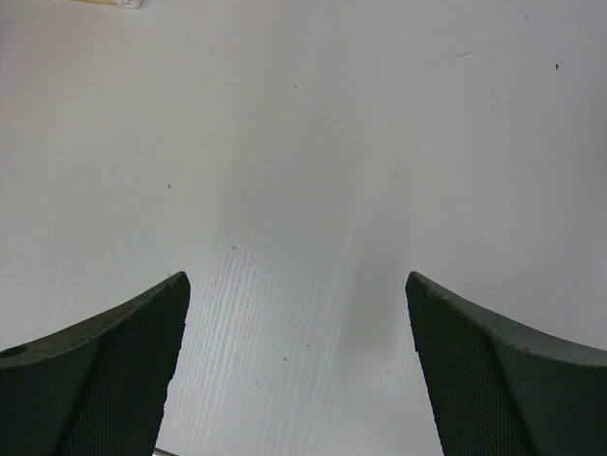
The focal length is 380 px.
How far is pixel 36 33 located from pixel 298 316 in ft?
1.298

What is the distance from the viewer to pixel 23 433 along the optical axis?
0.202 feet

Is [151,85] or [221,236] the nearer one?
[221,236]

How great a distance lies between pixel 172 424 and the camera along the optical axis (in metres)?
0.290

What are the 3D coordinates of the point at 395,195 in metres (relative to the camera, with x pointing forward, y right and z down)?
(0.303, 0.074, -0.026)

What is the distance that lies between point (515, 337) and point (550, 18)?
0.347 metres

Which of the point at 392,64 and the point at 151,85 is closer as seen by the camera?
the point at 392,64

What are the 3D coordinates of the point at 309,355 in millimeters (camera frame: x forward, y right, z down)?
(287, 4, 97)

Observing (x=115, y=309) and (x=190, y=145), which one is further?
(x=190, y=145)

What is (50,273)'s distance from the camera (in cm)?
32.8

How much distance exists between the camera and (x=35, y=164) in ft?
1.158

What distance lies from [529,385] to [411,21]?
342mm

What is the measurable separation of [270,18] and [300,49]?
0.046m

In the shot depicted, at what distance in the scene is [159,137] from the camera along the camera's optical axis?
0.341 metres

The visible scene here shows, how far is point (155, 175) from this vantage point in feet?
1.097

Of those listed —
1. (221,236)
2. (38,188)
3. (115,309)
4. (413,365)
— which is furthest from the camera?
(38,188)

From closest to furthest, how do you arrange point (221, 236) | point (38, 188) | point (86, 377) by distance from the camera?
point (86, 377) < point (221, 236) < point (38, 188)

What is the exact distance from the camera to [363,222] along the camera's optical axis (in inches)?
11.89

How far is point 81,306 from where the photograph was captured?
0.319 metres

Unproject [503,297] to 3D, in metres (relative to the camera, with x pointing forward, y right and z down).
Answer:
(0.277, 0.148, 0.052)

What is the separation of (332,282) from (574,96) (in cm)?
24.4

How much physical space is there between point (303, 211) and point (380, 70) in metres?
0.141

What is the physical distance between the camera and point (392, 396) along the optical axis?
274 mm
